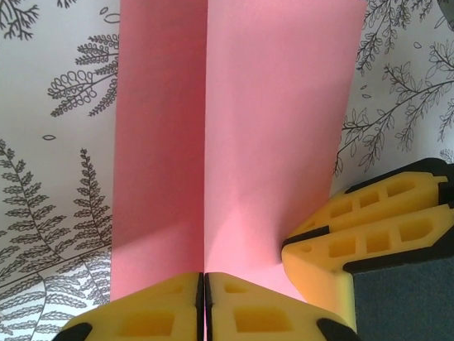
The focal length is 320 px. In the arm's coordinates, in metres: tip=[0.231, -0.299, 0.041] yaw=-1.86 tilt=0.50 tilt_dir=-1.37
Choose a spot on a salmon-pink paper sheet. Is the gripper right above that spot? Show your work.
Salmon-pink paper sheet: at (230, 119)
Where the gripper would land: (179, 256)
Gap right in the picture ≈ 0.021 m
Gap up in the picture ≈ 0.046 m
Picture right, in the arm's axes = (cos(yaw), sin(yaw)) = (cos(-1.86), sin(-1.86)) = (-0.285, -0.958)
Picture up, in the arm's axes = (-sin(yaw), cos(yaw)) = (0.958, -0.285)
Move = gap right * picture right + gap up * picture up = 0.021 * (-0.285, -0.958) + 0.046 * (0.958, -0.285) = (0.038, -0.033) m
Goal = tip + move = (0.231, -0.299) + (0.038, -0.033) = (0.269, -0.332) m
Length of the move = sqrt(0.038^2 + (-0.033)^2) = 0.050 m
Lined up (within 0.02 m)? 0.050 >= 0.02, so no
